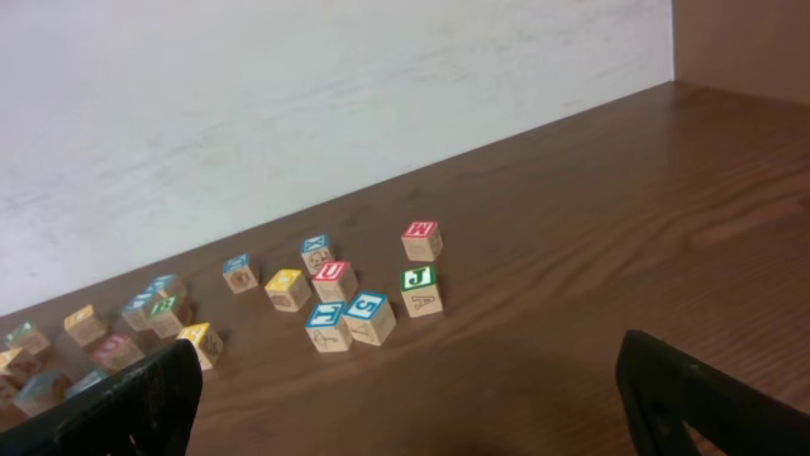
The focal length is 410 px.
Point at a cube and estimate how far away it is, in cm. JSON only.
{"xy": [418, 279], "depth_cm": 35.2}
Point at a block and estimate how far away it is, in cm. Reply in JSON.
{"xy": [327, 328], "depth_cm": 33.5}
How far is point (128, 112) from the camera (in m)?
0.518
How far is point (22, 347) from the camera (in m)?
0.447
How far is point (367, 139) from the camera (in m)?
0.596
